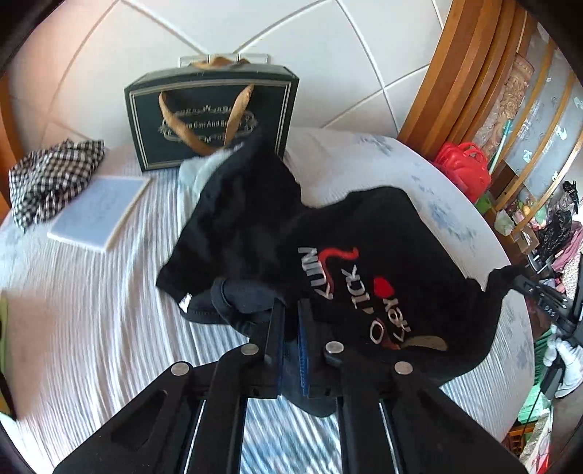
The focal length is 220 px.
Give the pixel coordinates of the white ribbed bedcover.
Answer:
[91,328]

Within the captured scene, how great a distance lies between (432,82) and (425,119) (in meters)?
0.162

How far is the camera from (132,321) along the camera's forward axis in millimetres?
195

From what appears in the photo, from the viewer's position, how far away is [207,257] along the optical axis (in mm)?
244

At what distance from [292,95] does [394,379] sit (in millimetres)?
343

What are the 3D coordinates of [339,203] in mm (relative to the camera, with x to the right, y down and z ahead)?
(73, -63, 313)

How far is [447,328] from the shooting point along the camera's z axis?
22.8cm

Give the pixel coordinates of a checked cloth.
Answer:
(55,179)

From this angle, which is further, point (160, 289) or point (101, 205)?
point (101, 205)

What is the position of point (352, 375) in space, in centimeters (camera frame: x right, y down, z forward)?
(2.1, 4.2, 6.3)

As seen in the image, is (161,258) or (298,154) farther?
(298,154)

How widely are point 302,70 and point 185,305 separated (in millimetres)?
665

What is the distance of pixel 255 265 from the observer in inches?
9.68

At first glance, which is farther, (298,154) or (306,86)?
(306,86)

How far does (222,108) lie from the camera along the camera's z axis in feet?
0.883

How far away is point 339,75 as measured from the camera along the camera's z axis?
54.0cm

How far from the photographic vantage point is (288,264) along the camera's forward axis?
0.842 feet

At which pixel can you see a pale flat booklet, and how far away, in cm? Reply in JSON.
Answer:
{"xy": [98, 212], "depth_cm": 26.1}

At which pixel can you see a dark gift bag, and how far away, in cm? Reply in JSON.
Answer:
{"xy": [211, 113], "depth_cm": 27.3}

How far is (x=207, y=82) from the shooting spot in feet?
0.748

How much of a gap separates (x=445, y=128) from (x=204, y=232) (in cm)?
93.8

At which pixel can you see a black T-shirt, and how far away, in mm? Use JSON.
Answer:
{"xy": [383, 255], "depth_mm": 289}

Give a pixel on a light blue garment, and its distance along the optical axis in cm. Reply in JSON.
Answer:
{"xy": [204, 171], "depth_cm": 26.3}
